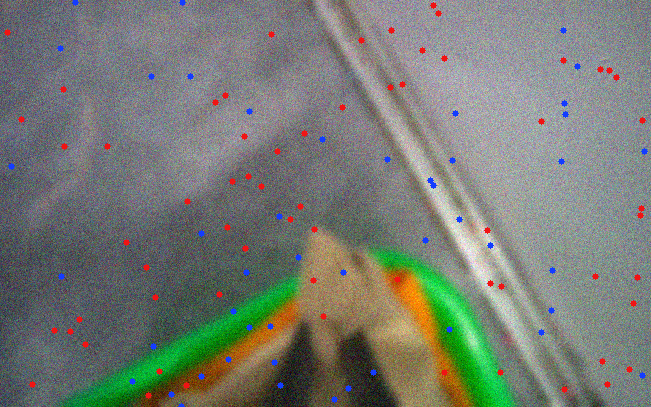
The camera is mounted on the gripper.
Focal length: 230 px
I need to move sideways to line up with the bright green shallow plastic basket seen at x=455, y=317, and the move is 7 cm right.
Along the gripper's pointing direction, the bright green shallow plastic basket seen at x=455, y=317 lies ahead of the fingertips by 2 cm.
